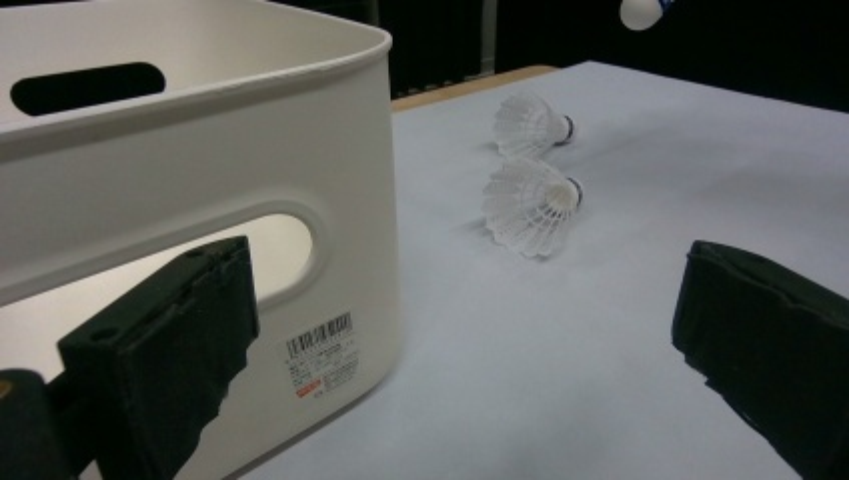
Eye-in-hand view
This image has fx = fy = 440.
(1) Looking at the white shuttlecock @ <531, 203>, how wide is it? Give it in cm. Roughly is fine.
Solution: About 6 cm
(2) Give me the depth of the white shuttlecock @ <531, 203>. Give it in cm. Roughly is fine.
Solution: About 29 cm
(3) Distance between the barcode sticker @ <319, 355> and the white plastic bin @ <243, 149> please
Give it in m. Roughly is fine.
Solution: About 0.08 m
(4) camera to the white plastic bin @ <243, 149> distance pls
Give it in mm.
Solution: About 108 mm
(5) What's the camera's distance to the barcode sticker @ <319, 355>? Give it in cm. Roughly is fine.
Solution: About 16 cm
